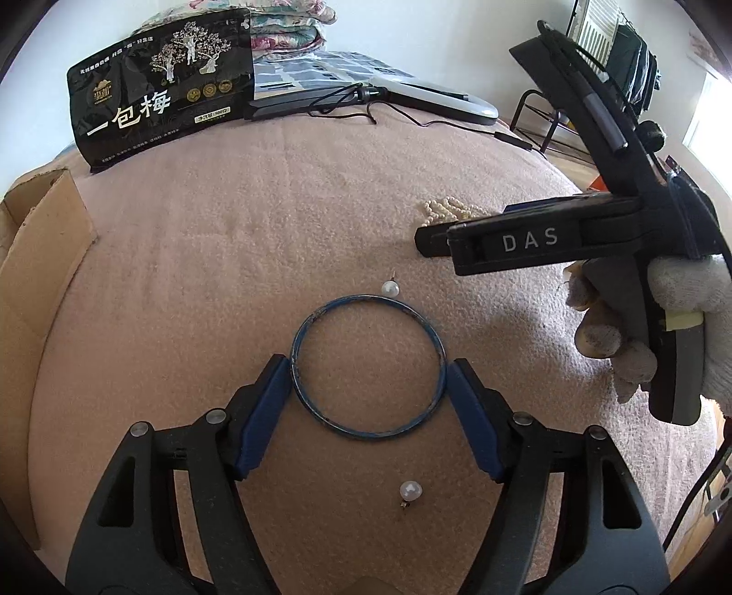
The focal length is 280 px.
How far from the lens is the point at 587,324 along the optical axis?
0.12 m

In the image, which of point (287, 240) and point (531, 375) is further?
point (287, 240)

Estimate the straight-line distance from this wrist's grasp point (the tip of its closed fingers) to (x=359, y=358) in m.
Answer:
0.009

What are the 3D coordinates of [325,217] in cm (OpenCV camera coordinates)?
(-2.7, -4.6, 17.7)

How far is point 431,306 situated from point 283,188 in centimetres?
13.5

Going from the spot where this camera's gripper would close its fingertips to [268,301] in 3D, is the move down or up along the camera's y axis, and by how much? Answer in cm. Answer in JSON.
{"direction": "up", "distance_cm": 2.8}

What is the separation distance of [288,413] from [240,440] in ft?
0.13

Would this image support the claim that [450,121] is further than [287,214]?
Yes

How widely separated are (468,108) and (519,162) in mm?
135

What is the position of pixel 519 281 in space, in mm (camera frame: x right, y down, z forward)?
(101, -5, 168)

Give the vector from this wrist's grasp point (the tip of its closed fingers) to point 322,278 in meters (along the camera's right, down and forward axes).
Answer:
(-0.023, -0.040, 0.016)

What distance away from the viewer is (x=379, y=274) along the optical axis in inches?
6.05

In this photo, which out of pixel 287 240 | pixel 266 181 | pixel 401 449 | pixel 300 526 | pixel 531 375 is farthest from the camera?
pixel 266 181

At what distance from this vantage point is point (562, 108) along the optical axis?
78 millimetres

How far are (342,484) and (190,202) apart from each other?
202 millimetres

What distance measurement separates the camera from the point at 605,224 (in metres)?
0.07

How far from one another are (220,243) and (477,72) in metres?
1.99

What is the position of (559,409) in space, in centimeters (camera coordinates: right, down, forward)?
(10.4, 6.6, 11.6)

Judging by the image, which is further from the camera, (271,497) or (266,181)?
(266,181)

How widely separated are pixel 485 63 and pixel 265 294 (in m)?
2.04

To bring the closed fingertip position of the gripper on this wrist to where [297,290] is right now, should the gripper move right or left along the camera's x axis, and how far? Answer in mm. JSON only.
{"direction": "left", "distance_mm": 35}

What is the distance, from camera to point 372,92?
361 millimetres

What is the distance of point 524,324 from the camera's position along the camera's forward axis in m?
0.15

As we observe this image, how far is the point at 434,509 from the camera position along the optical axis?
85 millimetres

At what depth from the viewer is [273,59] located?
0.70 metres

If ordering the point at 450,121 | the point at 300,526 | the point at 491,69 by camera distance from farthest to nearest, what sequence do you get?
the point at 491,69 → the point at 450,121 → the point at 300,526

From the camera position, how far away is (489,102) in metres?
1.54
